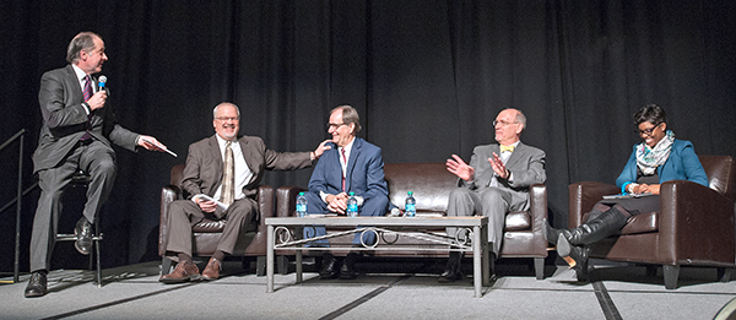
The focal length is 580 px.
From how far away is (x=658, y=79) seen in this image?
405 cm

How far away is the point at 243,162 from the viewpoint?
3.63 metres

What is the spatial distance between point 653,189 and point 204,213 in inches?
97.7

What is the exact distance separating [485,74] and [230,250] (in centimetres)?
229

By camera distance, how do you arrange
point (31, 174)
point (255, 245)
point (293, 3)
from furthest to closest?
point (293, 3)
point (31, 174)
point (255, 245)

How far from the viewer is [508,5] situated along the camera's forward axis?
171 inches

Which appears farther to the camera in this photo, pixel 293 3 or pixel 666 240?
pixel 293 3

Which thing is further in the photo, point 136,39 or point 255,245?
point 136,39

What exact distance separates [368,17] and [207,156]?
6.10ft

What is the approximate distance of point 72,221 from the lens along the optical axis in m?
4.39

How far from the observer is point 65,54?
14.5 ft

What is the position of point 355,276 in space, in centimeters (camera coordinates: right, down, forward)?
(-7, 64, 319)

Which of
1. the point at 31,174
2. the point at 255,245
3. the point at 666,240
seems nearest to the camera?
the point at 666,240

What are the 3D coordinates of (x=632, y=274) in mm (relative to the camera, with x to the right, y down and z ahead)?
(1564, 675, 3443)

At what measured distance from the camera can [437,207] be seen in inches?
151

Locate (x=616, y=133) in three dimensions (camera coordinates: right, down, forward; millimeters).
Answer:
(1735, -189, 4066)

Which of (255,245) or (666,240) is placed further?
(255,245)

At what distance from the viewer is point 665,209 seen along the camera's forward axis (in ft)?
8.96

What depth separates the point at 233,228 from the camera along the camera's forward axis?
319 cm

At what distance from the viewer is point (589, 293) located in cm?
253

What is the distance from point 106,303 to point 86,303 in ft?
0.28

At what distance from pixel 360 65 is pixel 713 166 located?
254 centimetres

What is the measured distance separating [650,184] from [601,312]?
145 centimetres
